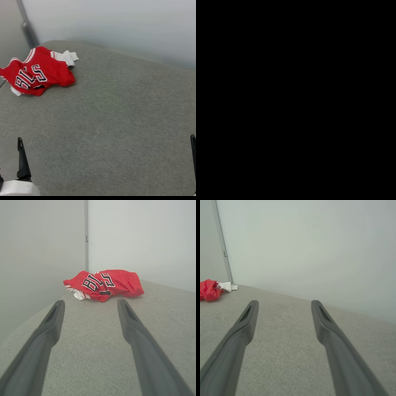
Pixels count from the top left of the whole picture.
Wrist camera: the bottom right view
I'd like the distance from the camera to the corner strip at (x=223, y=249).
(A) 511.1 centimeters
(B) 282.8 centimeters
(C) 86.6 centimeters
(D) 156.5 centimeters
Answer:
(C) 86.6 centimeters
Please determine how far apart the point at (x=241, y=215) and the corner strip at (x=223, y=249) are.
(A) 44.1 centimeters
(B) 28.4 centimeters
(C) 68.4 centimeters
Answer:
(B) 28.4 centimeters
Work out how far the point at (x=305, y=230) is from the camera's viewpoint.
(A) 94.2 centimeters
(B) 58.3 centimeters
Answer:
(B) 58.3 centimeters
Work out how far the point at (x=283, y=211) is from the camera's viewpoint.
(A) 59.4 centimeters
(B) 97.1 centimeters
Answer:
(A) 59.4 centimeters
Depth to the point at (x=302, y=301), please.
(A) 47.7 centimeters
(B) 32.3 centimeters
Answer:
(A) 47.7 centimeters
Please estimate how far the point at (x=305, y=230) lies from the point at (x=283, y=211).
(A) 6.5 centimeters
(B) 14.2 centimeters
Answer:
(B) 14.2 centimeters
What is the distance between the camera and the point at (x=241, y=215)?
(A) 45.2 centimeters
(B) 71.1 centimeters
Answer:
(B) 71.1 centimeters
